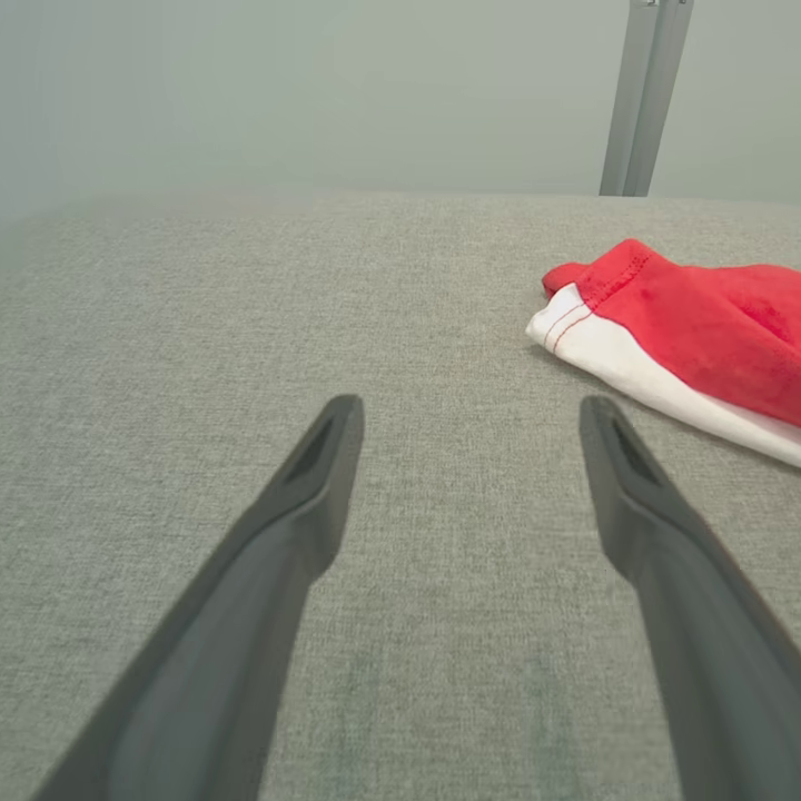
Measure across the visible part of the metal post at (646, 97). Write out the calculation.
Physical span ≈ 6.5 cm
Endpoints: (616, 92), (670, 101)
Span in pixels = √((670 − 616)² + (101 − 92)²) = 55 px
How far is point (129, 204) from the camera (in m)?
0.359
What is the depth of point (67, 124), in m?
0.612
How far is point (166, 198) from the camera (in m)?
0.361
